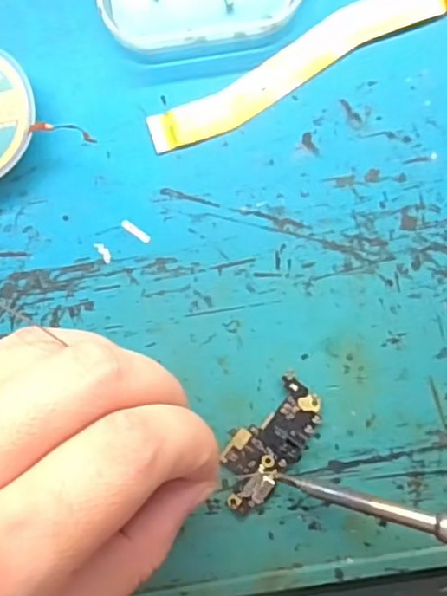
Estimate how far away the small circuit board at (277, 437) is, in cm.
18.8
